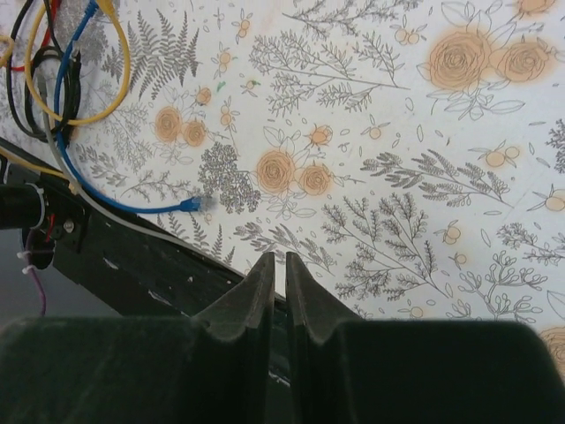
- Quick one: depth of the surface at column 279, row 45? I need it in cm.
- About 31.7 centimetres.
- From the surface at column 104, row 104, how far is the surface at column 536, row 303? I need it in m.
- About 0.488 metres.
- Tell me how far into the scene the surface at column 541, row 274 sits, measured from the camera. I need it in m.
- About 0.238 metres.
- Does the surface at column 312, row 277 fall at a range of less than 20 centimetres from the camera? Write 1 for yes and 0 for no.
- 1
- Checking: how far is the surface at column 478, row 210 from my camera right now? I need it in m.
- About 0.253 metres.
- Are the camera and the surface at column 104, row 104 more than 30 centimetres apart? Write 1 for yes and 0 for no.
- 1
